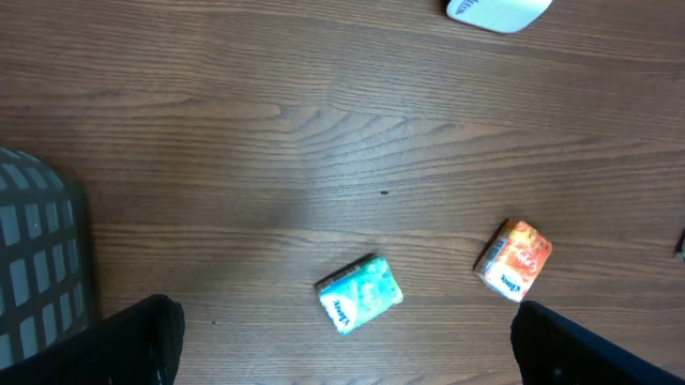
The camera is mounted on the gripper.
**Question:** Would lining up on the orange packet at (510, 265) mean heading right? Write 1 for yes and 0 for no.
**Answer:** 1

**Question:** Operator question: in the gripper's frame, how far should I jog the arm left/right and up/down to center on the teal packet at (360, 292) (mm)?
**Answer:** To line the gripper up with the teal packet at (360, 292) in its own frame, it should move 15 mm right and 165 mm down.

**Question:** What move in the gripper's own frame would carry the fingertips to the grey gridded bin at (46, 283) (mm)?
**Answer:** Move the gripper 201 mm left, 85 mm down and 110 mm forward.

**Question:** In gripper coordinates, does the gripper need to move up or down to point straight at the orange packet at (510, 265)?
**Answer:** In the end effector's frame, the vertical direction toward the orange packet at (510, 265) is down.

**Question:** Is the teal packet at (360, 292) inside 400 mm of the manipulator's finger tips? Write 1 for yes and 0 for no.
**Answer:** 1

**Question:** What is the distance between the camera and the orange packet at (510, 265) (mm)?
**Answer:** 367 mm or so.

